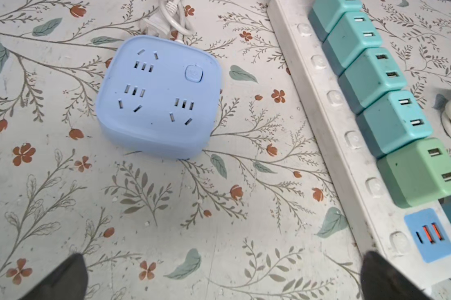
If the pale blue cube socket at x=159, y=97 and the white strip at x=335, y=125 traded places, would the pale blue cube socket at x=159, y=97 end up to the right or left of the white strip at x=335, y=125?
right
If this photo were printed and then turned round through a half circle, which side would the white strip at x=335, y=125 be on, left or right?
left
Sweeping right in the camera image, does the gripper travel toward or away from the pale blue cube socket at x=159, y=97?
away from
